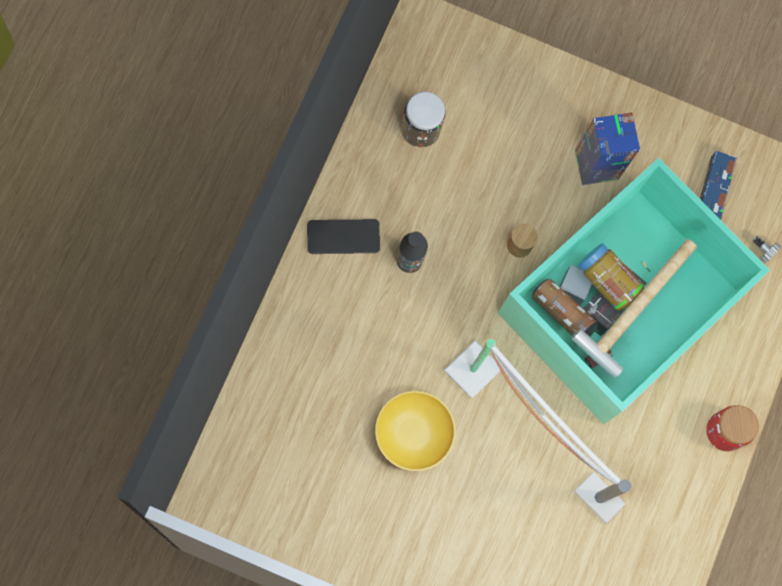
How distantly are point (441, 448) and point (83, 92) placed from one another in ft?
4.702

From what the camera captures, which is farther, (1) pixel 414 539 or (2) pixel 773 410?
(2) pixel 773 410

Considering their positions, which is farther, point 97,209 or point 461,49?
point 97,209

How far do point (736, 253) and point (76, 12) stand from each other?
1805mm

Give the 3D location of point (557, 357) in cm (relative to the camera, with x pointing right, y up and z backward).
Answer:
(31.6, -12.3, -284.9)

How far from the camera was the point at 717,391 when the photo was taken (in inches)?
116.44

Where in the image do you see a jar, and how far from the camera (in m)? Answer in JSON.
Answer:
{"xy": [422, 119], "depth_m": 2.921}

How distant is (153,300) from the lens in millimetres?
3602

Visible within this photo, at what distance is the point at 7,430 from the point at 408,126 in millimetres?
1263

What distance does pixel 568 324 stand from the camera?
9.446 feet

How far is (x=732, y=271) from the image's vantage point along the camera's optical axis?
9.681ft

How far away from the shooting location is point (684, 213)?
2937mm

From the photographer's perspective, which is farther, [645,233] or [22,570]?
[22,570]

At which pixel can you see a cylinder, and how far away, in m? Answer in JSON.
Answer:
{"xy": [522, 240], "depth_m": 2.931}

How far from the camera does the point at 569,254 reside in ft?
9.769

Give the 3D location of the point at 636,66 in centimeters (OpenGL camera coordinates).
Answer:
(62.6, 57.6, -382.4)

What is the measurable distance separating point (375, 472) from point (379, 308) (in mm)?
322

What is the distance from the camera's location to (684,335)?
2.976 metres

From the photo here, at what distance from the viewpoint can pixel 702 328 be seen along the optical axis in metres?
2.808
